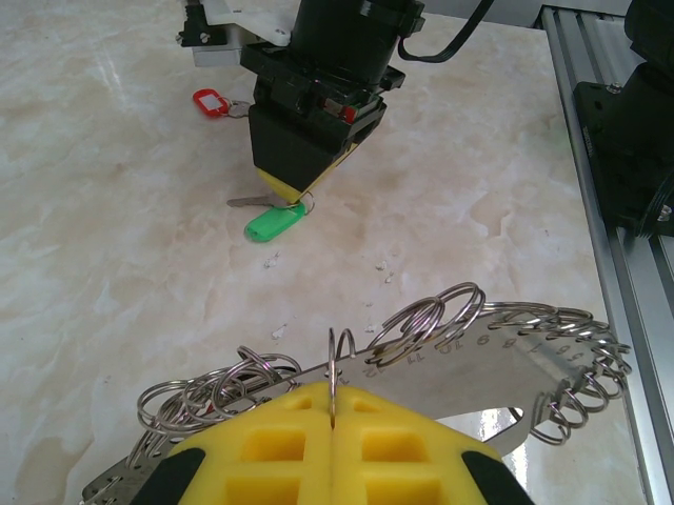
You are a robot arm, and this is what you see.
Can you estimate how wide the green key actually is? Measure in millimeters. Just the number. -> 18
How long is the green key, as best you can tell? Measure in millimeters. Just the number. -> 45
